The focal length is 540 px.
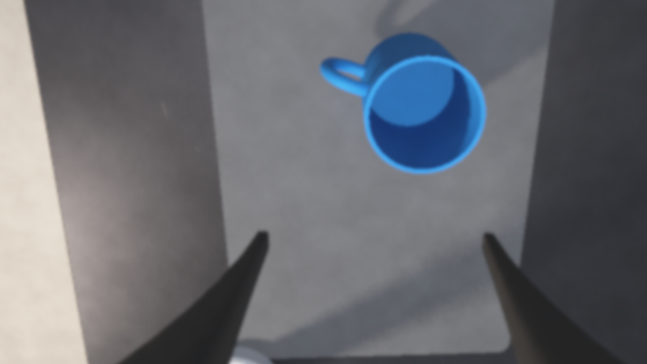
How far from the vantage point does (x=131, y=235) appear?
1.788 ft

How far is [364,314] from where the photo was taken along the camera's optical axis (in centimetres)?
57.5

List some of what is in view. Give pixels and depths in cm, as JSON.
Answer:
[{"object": "mug", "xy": [414, 101], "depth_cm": 47.5}]

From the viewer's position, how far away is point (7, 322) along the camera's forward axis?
143.5 centimetres

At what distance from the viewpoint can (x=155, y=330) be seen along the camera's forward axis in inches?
23.24

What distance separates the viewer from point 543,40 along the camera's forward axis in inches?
17.79

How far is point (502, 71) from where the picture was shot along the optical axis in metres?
0.465

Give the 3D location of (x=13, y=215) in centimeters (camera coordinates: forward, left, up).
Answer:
(131.2, 70.1, -7.4)

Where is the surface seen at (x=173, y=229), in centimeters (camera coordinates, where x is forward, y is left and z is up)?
(54.1, 14.3, -4.5)

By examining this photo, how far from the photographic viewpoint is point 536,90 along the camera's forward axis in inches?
18.52

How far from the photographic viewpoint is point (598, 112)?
0.476 m
